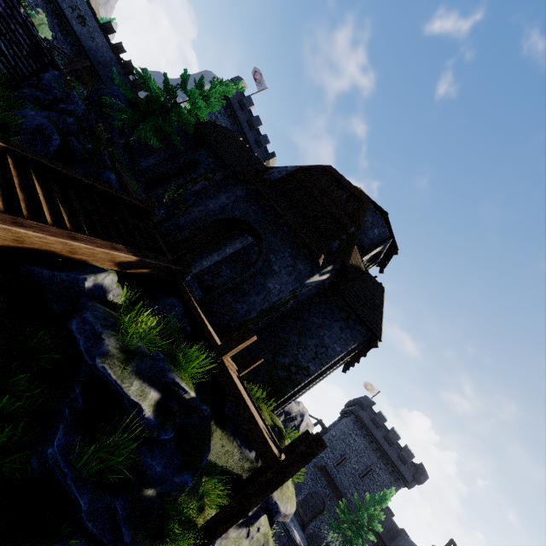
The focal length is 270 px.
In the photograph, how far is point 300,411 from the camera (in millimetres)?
17969

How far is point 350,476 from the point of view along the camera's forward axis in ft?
119

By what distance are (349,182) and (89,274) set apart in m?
11.7

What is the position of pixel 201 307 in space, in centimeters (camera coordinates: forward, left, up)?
(1045, 273, -132)

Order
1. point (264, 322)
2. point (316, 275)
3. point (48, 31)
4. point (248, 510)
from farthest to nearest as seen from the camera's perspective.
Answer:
point (48, 31)
point (264, 322)
point (316, 275)
point (248, 510)

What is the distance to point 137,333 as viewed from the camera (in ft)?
16.6

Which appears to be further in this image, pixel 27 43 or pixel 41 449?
pixel 27 43

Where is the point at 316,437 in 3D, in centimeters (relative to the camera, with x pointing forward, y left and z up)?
(608, -96, -366)

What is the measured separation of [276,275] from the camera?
36.2 ft

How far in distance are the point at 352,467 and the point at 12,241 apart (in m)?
44.3

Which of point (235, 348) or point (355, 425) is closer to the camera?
point (235, 348)

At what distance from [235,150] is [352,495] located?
42803 millimetres

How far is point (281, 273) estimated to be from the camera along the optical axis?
1108 cm

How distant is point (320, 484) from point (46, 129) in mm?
44469

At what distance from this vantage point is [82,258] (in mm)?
6020

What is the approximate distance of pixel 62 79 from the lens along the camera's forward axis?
13.3m

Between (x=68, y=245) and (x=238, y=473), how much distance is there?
7890 millimetres

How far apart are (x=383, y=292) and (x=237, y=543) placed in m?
12.3

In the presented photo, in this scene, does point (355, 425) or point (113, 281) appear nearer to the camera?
point (113, 281)

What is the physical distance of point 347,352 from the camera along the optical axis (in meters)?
13.0

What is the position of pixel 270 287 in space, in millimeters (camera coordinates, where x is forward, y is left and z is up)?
(10781, 84, -590)

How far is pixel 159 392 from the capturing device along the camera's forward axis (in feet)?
17.7

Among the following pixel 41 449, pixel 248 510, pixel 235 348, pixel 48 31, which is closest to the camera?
pixel 41 449
